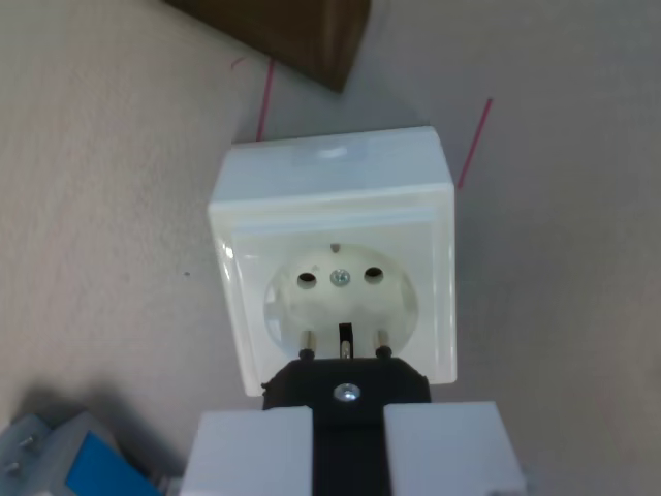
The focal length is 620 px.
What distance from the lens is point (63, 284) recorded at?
0.218 meters

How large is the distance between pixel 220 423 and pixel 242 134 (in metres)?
0.110

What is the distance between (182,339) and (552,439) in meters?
0.148

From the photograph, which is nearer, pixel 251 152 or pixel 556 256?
pixel 251 152

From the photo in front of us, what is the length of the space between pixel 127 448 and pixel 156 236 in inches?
3.81

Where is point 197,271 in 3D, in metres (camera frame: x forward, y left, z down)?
(0.215, 0.046, 0.004)

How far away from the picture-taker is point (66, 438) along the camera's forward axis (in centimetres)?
23.2

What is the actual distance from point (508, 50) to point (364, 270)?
0.076 metres

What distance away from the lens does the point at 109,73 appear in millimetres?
186

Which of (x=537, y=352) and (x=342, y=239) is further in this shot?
(x=537, y=352)

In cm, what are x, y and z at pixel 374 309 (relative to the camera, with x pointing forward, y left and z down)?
(17.8, -1.2, 1.4)

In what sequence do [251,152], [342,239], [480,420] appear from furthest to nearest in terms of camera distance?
[251,152]
[342,239]
[480,420]

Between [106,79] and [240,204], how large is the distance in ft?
0.227

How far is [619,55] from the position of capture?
0.182 m

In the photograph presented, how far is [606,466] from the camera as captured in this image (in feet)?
0.836

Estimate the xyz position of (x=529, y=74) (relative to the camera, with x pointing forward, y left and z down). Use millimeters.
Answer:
(185, -58, -54)

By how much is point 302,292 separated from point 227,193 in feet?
0.124

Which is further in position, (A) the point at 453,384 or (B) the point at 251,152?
(A) the point at 453,384

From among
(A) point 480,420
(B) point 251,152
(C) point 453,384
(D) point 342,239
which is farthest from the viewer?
(C) point 453,384

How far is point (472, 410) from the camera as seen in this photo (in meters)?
0.106

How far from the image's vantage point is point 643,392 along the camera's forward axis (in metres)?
0.238

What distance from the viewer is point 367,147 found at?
0.584ft

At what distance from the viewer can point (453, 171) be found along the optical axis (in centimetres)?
19.8
